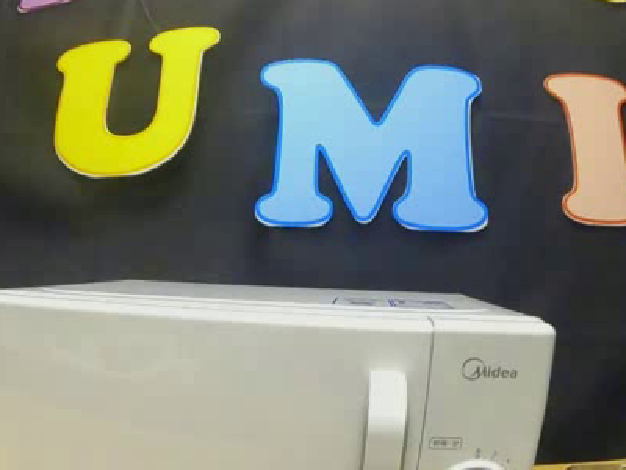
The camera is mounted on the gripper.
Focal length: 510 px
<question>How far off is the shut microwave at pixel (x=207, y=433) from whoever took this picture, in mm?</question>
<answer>269mm</answer>
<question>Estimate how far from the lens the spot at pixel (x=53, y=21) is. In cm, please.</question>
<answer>85.8cm</answer>
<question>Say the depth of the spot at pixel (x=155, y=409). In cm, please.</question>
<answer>27.3cm</answer>
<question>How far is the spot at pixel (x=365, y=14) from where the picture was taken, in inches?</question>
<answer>31.7in</answer>
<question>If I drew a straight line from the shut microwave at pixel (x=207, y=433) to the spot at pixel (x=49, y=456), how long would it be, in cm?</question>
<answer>12.3cm</answer>
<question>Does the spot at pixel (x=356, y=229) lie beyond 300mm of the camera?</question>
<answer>Yep</answer>
